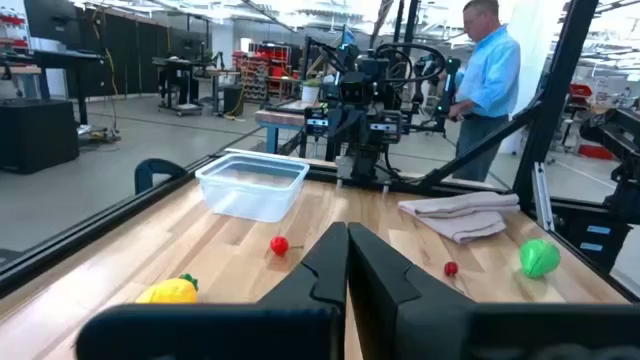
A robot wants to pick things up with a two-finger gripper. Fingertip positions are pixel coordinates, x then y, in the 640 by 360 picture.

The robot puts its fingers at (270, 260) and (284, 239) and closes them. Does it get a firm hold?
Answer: Yes

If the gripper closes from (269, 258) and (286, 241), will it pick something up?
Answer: Yes

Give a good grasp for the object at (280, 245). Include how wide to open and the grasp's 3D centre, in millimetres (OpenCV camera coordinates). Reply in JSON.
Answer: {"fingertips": [[267, 241], [290, 257]], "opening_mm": 53, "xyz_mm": [-61, 92, 454]}

